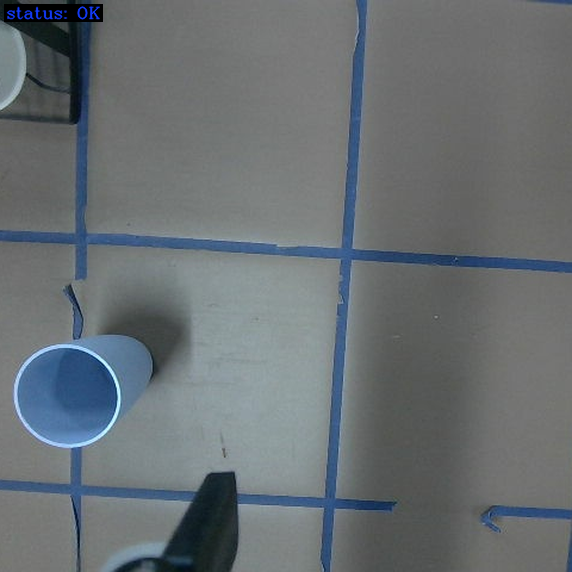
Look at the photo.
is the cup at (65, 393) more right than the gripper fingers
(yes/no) no
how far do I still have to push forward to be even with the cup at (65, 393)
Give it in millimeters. ~293 millimeters
